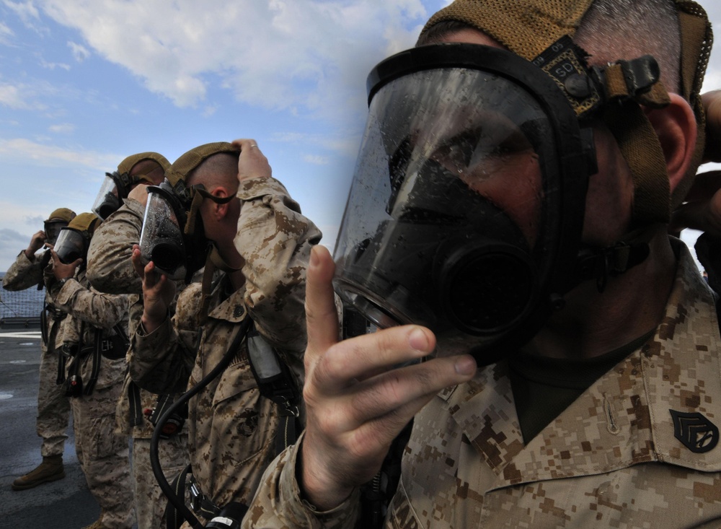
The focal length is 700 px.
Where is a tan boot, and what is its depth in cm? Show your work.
Pixel: (41, 473)
Opposite edges: (12, 488), (62, 462)
Size in the image = sqrt((62 - 12)^2 + (488 - 462)^2) = 56 px
Actual size ≈ 26.0 cm
Distance from the camera = focal length * actual size / size in the image = 700 * 26.0 / 56 = 325.0 cm
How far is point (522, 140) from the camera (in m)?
0.817
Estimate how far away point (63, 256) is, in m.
3.279
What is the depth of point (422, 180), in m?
0.817
